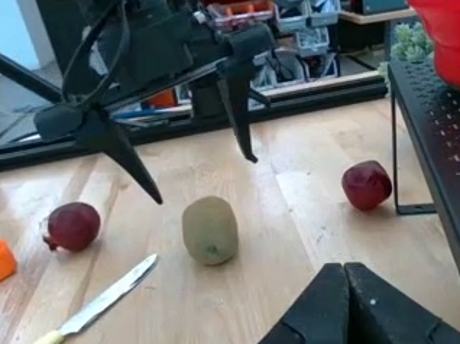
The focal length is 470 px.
Width of the dark red round fruit at (366, 179) please.
[A] 0.020 metres [B] 0.169 metres [C] 0.083 metres [D] 0.041 metres
D
What is the depth value of the dark red round fruit at (366, 179)?
[A] 1.861 metres [B] 0.425 metres [C] 0.890 metres [D] 3.893 metres
B
